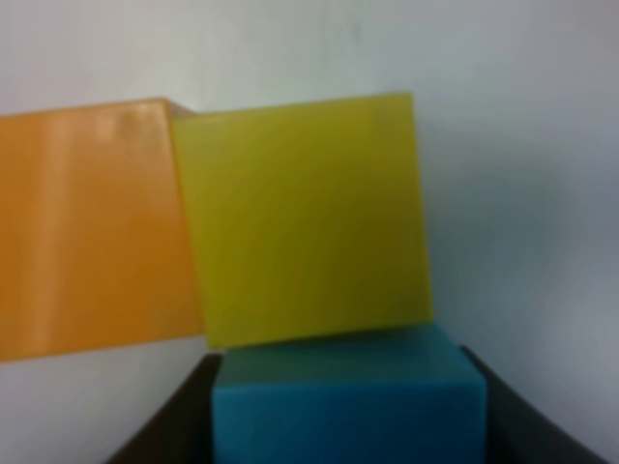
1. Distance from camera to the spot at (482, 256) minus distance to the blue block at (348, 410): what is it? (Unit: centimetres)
5.4
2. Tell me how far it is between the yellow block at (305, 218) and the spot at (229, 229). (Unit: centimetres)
1.2
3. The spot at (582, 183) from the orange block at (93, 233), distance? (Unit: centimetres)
11.5
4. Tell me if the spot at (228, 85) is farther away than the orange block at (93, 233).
Yes.
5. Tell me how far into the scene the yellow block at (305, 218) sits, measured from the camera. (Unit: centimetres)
9.5
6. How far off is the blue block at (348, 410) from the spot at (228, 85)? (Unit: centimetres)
7.6
